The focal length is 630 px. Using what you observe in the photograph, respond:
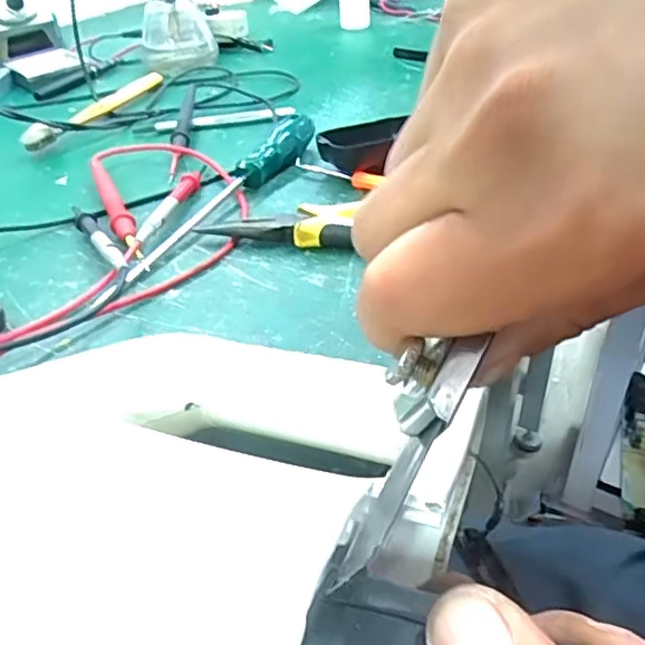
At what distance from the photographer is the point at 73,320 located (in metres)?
0.315

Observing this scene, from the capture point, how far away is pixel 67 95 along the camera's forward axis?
0.623 metres

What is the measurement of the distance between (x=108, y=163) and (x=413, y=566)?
0.396 metres

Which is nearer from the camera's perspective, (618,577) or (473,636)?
(473,636)

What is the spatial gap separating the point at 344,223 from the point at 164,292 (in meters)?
0.104

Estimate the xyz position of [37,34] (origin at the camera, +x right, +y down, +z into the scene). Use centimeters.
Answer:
(-32.2, -32.6, 70.7)

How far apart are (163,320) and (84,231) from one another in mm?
116

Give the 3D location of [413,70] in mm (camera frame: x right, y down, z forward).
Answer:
(91, -252, 626)

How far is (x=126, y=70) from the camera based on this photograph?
0.711 m

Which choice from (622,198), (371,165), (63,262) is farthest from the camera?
(371,165)

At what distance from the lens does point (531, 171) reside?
11.2 centimetres

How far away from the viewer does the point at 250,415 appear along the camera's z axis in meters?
0.223

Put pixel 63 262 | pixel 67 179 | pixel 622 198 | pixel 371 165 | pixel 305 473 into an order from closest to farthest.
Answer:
pixel 622 198
pixel 305 473
pixel 63 262
pixel 371 165
pixel 67 179

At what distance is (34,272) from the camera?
0.358 m

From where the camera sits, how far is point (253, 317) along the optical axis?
30.5 cm

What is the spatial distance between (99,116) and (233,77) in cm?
14.8

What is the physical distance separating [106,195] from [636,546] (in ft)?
1.400

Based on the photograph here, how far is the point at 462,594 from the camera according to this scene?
0.402 ft

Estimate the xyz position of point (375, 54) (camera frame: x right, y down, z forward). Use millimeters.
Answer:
(58, -295, 688)

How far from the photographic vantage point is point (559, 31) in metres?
0.116

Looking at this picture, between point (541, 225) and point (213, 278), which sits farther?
point (213, 278)

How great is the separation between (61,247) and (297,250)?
14.8 centimetres

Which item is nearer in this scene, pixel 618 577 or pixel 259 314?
pixel 259 314
